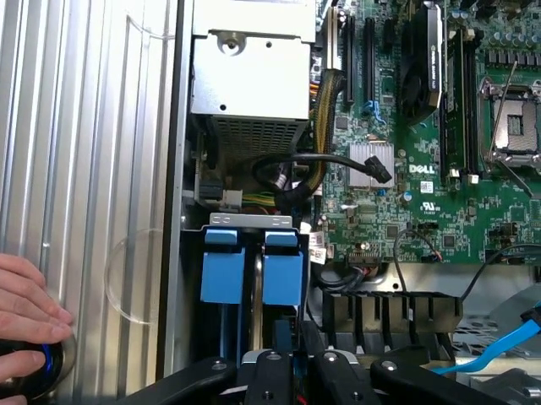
Along the camera's viewing axis, the disk located at column 280, row 279 is 7 inches out.
Comparing how far the motherboard located at column 422, row 195 and pixel column 426, row 13 are from the camera, the nearer is pixel column 426, row 13.
The distance separating pixel column 505, row 337 and the disk located at column 280, row 279 is roughly 6 inches.
As the crow flies, the motherboard located at column 422, row 195 to pixel column 407, row 45 is 6 inches.
Given pixel column 202, row 389 and pixel column 467, row 58, the farther one from the lens is pixel column 467, row 58.
In this image, the depth of pixel column 87, row 24 is roughly 14 inches.
Pixel column 407, row 45 appears at a camera distance of 12 inches.
